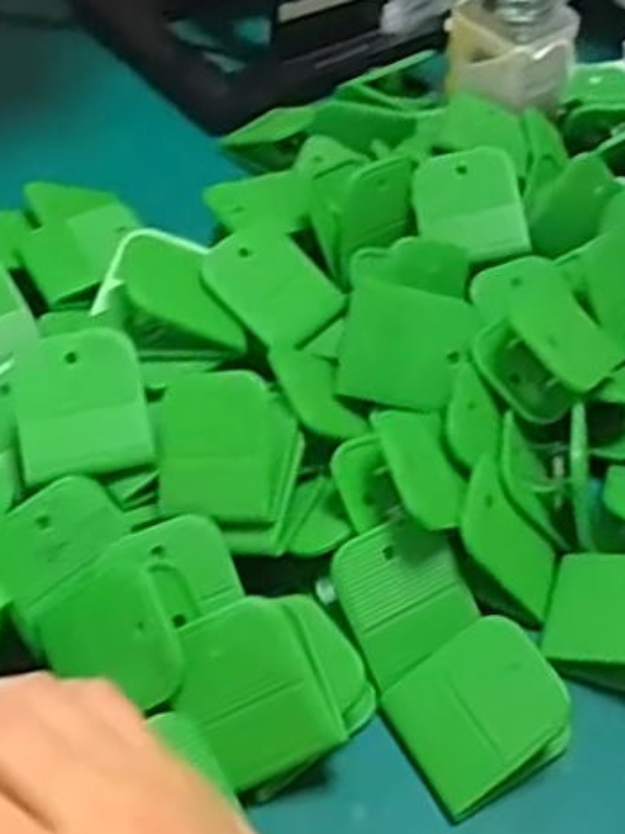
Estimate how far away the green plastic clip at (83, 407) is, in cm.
40.2
